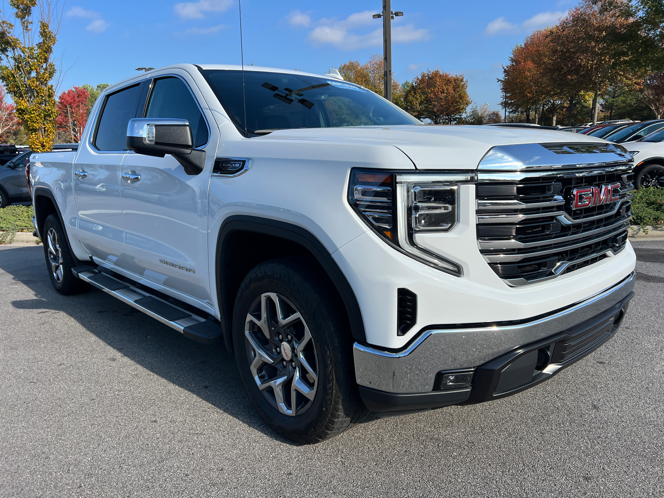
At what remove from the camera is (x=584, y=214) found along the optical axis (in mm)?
2275

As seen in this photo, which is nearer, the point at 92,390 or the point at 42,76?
the point at 92,390

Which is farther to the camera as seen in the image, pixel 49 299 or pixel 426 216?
pixel 49 299

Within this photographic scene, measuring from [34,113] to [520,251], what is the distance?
16.9 m

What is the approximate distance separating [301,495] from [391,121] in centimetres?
246

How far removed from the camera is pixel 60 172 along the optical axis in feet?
15.8

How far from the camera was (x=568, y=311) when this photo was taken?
7.03ft

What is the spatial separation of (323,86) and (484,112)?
209ft

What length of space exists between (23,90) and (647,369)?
17.1 meters

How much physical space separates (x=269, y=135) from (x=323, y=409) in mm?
1436

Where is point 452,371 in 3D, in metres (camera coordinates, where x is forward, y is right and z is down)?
(1.98, 0.48, 0.49)

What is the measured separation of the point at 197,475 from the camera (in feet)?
7.55

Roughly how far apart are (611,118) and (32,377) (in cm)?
5699

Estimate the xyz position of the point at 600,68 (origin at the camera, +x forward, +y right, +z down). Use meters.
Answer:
(26.77, 14.37, -9.68)

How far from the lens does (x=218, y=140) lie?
2.77 meters

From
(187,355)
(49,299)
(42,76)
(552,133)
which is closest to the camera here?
(552,133)

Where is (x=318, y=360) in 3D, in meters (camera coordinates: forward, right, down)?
(2.23, -0.06, 0.50)

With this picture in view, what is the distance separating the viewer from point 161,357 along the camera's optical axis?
12.1ft

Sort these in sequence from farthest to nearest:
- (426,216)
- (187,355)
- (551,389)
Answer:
1. (187,355)
2. (551,389)
3. (426,216)

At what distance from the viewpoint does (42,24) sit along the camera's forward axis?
48.0ft

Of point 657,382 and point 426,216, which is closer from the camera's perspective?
point 426,216

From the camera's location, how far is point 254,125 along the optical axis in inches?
115

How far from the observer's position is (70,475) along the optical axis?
2.32 meters
